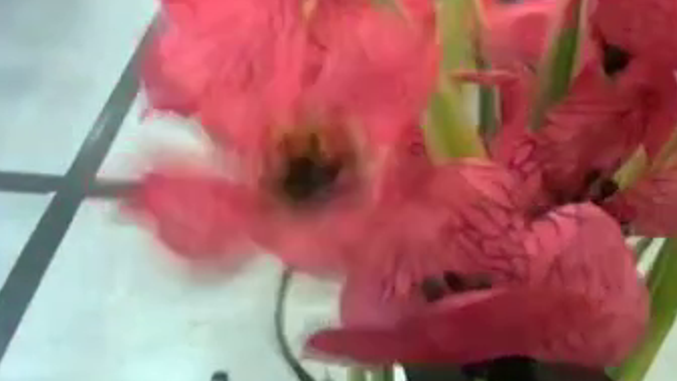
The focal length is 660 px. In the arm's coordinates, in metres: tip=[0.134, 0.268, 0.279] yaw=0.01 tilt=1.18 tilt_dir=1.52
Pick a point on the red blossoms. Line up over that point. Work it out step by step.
Red blossoms: at (468, 271)
Where the gripper would land: (493, 350)
Gap right in the image ≈ -0.007 m
Gap up in the image ≈ -0.001 m
Image right, in the arm's axes = (cos(yaw), sin(yaw)) = (cos(0.01), sin(0.01)) = (1.000, 0.010)
Image up, in the arm's axes = (-sin(yaw), cos(yaw)) = (-0.010, 1.000)
Move = gap right · image right + gap up · image up = -0.007 · (1.000, 0.010) + (-0.001) · (-0.010, 1.000) = (-0.007, -0.001) m
Target = tip + move = (0.134, 0.268) + (-0.007, -0.001) = (0.127, 0.267) m
Length of the move = √((-0.007)² + (-0.001)²) = 0.007 m
Lined up before moving (within 0.02 m)? 0.007 < 0.02, so yes
